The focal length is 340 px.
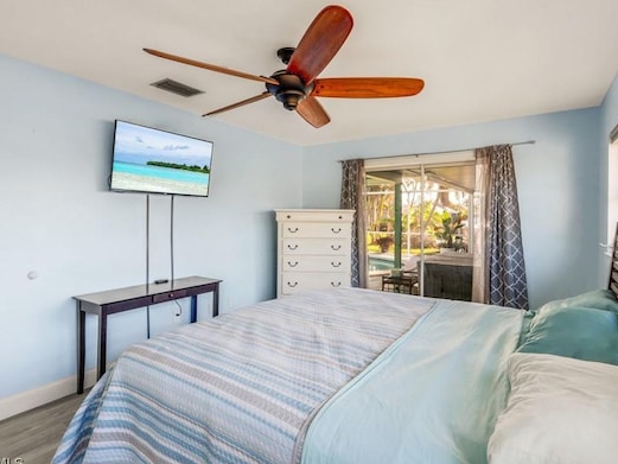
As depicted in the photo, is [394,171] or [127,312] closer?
[127,312]

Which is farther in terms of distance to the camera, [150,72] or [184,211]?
[184,211]

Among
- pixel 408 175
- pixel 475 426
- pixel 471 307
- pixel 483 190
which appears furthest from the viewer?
pixel 408 175

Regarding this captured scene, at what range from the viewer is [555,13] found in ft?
5.84

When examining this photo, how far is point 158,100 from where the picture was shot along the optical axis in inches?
129

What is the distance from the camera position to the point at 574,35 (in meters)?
1.98

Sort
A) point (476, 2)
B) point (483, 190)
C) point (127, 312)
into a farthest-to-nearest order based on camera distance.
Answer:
point (483, 190) > point (127, 312) > point (476, 2)

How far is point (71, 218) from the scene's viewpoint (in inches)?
109

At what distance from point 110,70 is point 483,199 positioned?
3716 mm

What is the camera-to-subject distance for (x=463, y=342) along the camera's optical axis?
1657 mm

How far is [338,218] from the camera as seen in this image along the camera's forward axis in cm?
430

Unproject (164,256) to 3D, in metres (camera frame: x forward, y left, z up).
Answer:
(3.41, 1.40, -0.24)

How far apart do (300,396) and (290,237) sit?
3195mm

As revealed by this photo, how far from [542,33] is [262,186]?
3305 millimetres

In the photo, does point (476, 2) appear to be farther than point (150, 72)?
No

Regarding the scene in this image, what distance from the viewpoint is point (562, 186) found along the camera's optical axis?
11.2ft

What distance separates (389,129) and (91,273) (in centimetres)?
349

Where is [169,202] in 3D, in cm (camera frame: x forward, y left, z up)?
(343, 137, 29)

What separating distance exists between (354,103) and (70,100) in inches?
93.0

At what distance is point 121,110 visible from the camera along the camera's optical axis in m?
3.04

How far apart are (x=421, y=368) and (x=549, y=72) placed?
8.16 feet

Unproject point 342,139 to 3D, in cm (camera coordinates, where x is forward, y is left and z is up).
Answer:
(474, -47, 129)

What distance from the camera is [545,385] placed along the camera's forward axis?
0.99 metres
